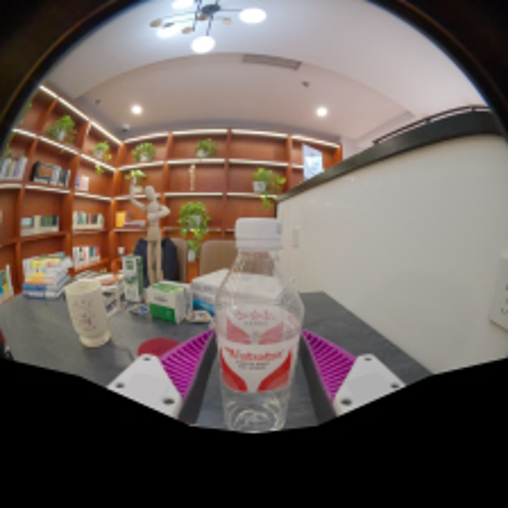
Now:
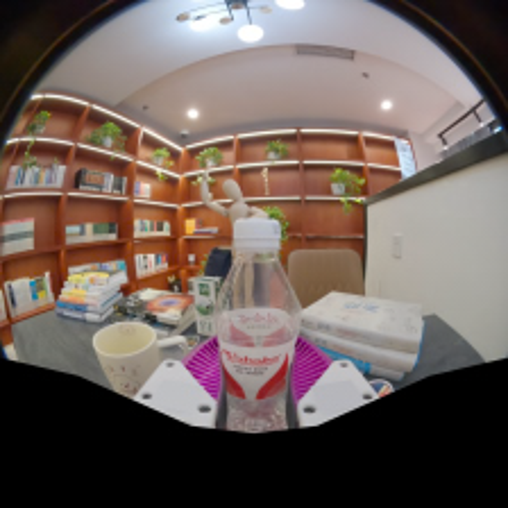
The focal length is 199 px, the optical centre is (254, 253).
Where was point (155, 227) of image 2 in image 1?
[90, 220]
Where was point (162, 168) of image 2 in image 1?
[101, 162]
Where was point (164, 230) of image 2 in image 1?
[97, 223]
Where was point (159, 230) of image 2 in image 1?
[94, 223]
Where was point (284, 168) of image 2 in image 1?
[211, 166]
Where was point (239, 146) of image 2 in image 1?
[172, 143]
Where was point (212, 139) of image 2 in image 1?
[148, 134]
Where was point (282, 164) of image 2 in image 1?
[209, 162]
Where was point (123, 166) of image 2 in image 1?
[69, 159]
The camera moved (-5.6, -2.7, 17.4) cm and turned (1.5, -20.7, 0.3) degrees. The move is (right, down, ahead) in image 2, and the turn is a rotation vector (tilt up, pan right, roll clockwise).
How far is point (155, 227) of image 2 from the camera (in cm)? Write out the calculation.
Match in image 1: (90, 220)
Lens distortion: too large to triangulate
Depth ≈ 218.6 cm
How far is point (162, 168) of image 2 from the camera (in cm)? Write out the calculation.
Match in image 1: (101, 162)
Lens distortion: too large to triangulate
Depth ≈ 204.1 cm
